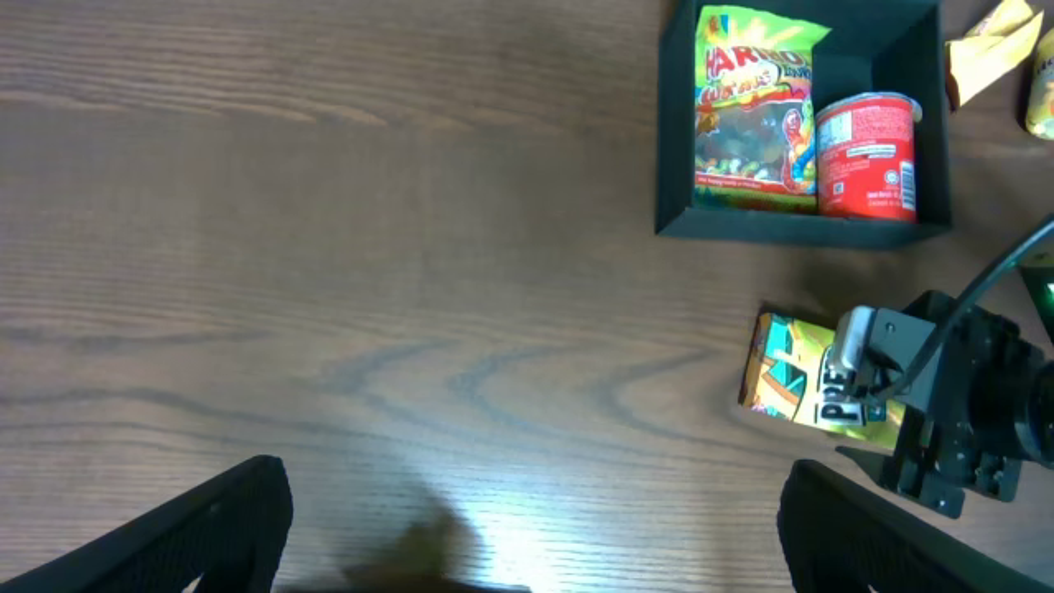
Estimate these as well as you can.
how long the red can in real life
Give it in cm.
Roughly 9.4 centimetres.

